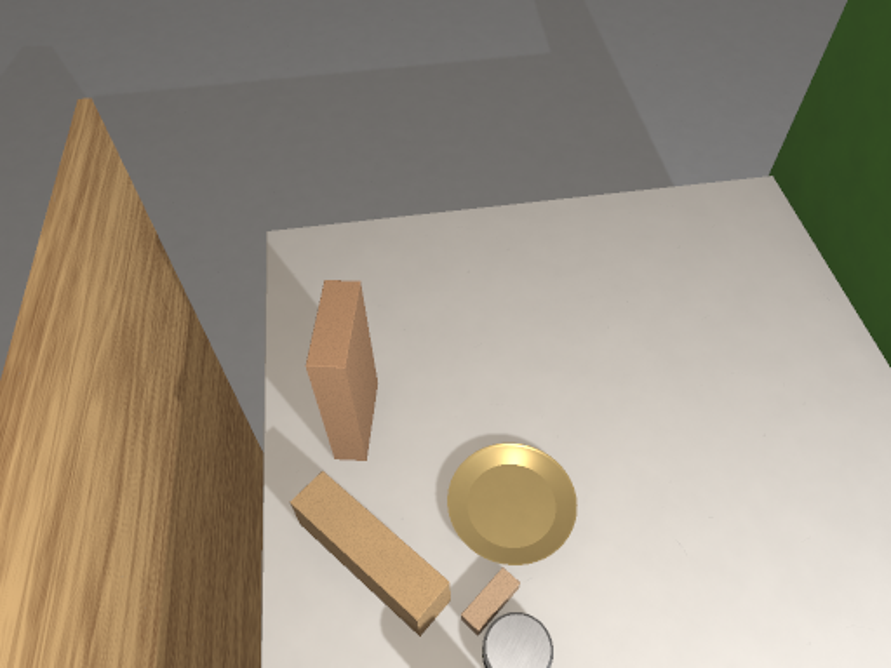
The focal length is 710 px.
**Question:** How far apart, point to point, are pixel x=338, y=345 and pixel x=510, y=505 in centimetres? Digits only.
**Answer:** 34

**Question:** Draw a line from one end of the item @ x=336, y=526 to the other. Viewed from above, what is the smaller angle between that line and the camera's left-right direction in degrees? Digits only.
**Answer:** 41

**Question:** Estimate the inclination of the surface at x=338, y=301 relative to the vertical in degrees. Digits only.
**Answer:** 90

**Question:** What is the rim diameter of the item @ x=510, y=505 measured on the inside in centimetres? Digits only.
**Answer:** 18

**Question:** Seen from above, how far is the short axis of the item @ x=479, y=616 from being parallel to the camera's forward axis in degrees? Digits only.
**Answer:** 47

